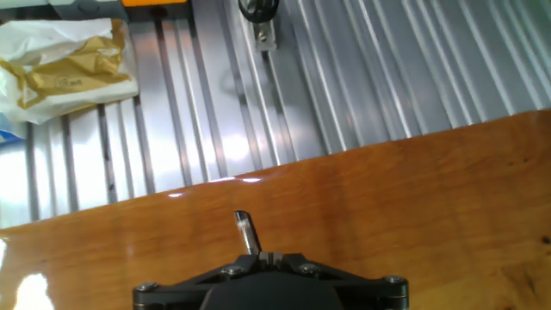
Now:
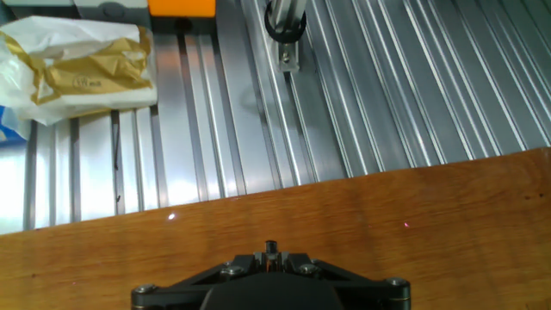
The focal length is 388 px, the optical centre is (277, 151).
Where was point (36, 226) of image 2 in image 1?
[41, 214]
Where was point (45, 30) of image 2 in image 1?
[21, 36]
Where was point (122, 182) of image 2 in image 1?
[113, 171]
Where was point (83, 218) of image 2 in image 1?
[80, 206]
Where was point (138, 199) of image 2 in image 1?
[127, 185]
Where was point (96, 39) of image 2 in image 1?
[71, 39]
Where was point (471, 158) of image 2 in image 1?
[453, 126]
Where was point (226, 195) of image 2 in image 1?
[209, 177]
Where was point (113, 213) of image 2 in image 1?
[106, 202]
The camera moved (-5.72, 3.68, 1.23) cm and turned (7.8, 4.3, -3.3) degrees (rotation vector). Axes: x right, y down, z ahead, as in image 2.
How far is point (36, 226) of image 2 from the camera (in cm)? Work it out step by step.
Same point in image 1: (41, 214)
Lens distortion: small
Without the rotation = (41, 214) rotated by (-7.8, -4.3, 3.3) degrees = (-14, 259)
Shift in x = -14 - 36 = -50 px
Pixels from centre = -14 - 277 = -291 px
Depth = (focal length * move right - pixels from centre * move ahead) / shift = (388 * (-5.72) - (-291) * 1.23) / (-50) = (-2219.36 - (-357.93)) / (-50) = -1861.43 / (-50) = 37.2 cm
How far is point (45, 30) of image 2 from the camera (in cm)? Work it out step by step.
Same point in image 1: (21, 36)
Lens distortion: small
Without the rotation = (21, 36) rotated by (-7.8, -4.3, 3.3) degrees = (-7, 72)
Shift in x = -7 - 45 = -52 px
Pixels from centre = -7 - 277 = -284 px
Depth = (focal length * move right - pixels from centre * move ahead) / shift = (388 * (-5.72) - (-284) * 1.23) / (-52) = (-2219.36 - (-349.32)) / (-52) = -1870.04 / (-52) = 36.0 cm
